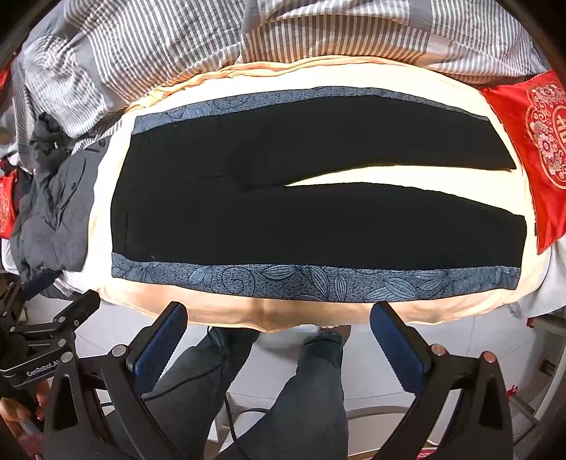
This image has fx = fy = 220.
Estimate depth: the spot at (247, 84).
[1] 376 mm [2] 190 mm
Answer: [1] 376 mm
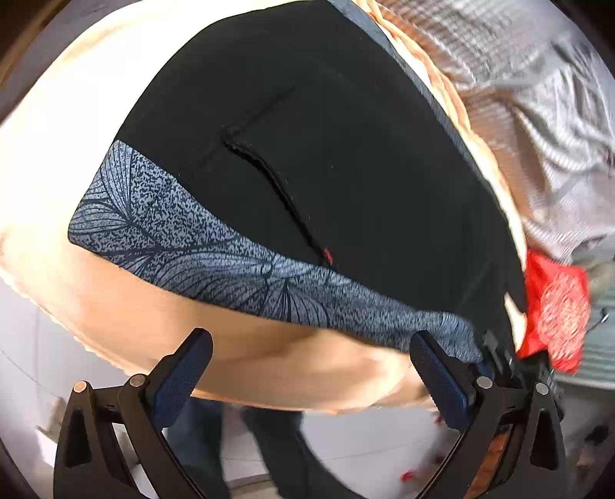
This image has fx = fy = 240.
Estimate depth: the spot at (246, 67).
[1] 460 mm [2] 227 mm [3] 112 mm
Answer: [3] 112 mm
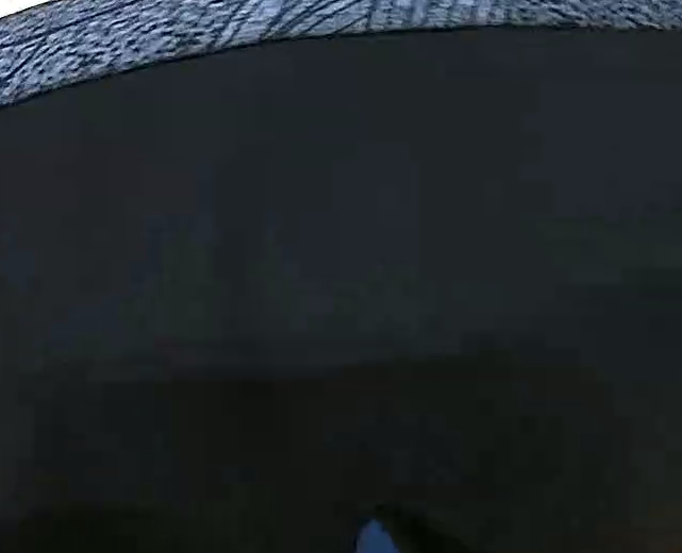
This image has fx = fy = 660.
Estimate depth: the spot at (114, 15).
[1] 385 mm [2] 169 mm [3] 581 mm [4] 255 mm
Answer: [2] 169 mm
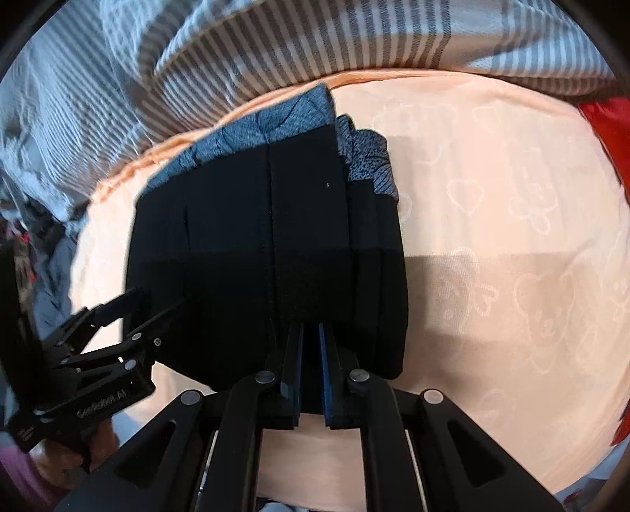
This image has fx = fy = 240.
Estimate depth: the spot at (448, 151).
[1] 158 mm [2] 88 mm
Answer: [1] 158 mm
